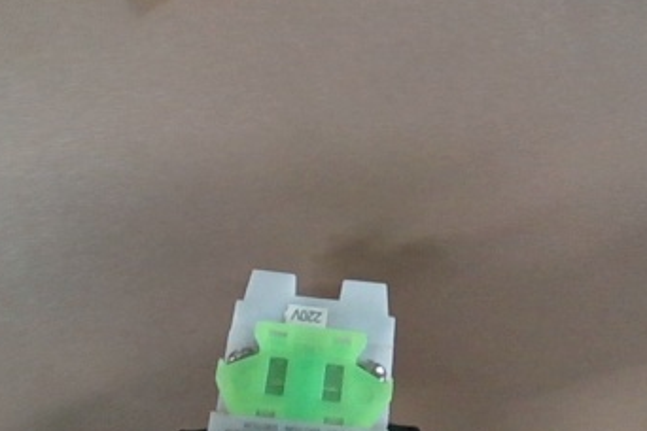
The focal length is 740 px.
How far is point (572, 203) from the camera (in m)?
0.19
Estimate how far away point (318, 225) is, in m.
0.20
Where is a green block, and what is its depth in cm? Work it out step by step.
Location: (305, 375)
Opposite edges: (219, 364), (390, 382)
Apparent span = sqrt((390 - 219)**2 + (382 - 364)**2) = 172 px
Real span ~ 3.7 cm
Distance from the camera = focal length * real span / apparent span = 740 * 3.7 / 172 = 15.9 cm
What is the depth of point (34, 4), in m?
0.19
